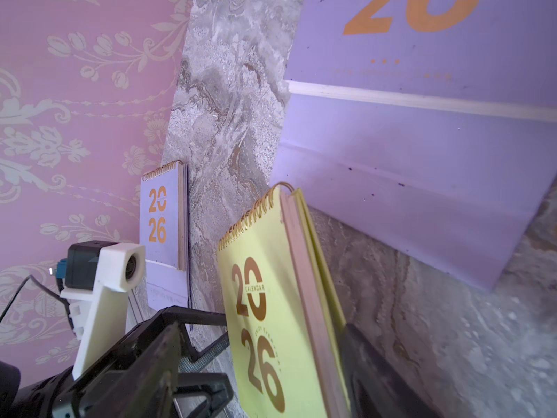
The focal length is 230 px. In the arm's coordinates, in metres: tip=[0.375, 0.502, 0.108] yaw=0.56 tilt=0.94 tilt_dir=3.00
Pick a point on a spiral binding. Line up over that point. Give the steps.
Spiral binding: pixel (259, 209)
Where the gripper would land: (354, 295)
Offset right in the picture ~ -0.019 m
Offset up in the picture ~ 0.051 m
Picture right, in the arm's axes = (cos(yaw), sin(yaw)) = (cos(0.56), sin(0.56)) = (0.847, 0.531)
Picture up, in the arm's axes = (-sin(yaw), cos(yaw)) = (-0.531, 0.847)
Move = offset right * picture right + offset up * picture up = -0.019 * (0.847, 0.531) + 0.051 * (-0.531, 0.847) = (-0.043, 0.033) m
Goal = tip + move = (0.375, 0.502) + (-0.043, 0.033) = (0.332, 0.535) m
Distance to move = sqrt((-0.043)**2 + 0.033**2) = 0.054 m
Lined up to begin with (within 0.02 m)? 0.054 >= 0.02, so no
